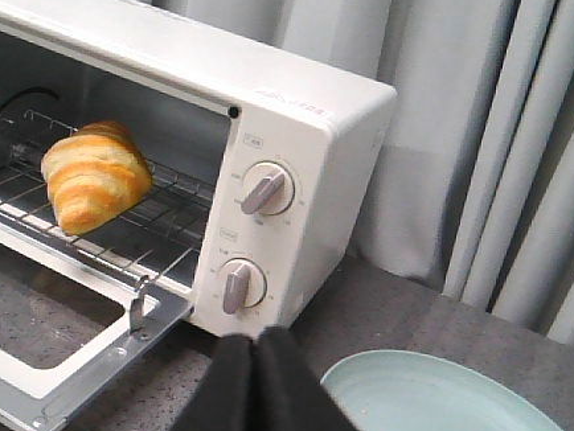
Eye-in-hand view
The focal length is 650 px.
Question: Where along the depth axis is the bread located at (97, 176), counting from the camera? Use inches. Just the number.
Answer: 19.0

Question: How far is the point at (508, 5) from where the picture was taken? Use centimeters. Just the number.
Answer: 63.5

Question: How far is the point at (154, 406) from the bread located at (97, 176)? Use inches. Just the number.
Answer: 6.8

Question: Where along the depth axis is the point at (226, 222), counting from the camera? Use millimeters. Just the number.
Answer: 458

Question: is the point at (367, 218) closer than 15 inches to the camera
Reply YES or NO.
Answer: NO.

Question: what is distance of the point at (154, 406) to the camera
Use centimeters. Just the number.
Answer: 44.0

